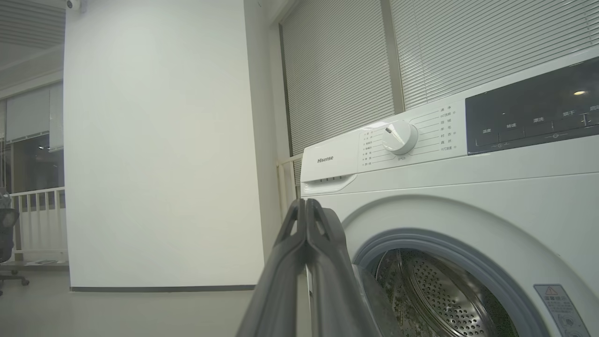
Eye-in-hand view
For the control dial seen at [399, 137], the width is 4.6 centimeters.
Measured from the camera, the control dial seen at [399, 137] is 37.6 centimeters away.
